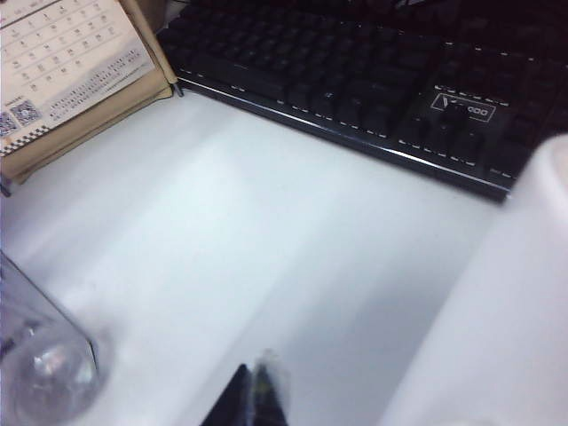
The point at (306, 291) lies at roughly 10.8 inches from the camera.
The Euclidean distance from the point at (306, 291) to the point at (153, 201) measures 6.3 inches.
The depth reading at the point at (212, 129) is 15.2 inches.
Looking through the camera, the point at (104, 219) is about 13.5 inches away.
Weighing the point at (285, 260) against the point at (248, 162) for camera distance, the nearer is the point at (285, 260).
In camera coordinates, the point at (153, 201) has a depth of 13.6 inches.
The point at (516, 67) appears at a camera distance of 11.4 inches.
